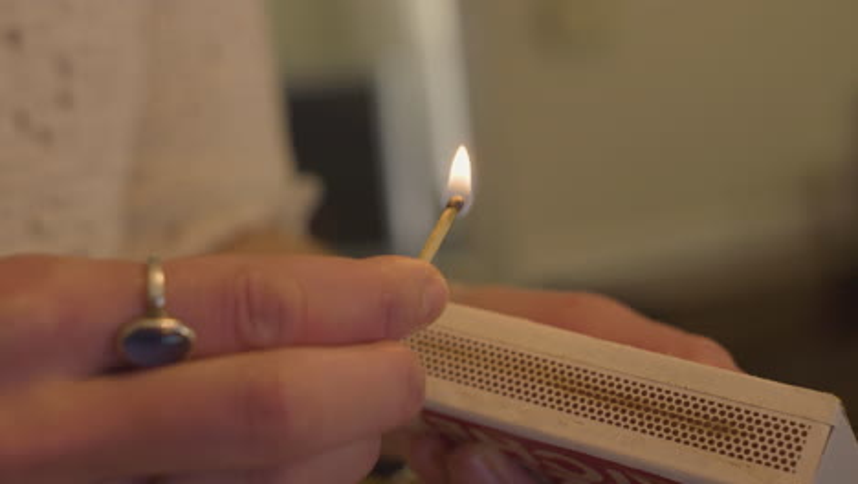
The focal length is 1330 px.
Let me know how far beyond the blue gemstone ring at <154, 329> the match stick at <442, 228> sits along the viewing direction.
33 millimetres.
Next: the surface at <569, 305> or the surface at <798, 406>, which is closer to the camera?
The surface at <798, 406>.
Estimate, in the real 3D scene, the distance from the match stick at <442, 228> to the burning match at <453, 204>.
14 millimetres.
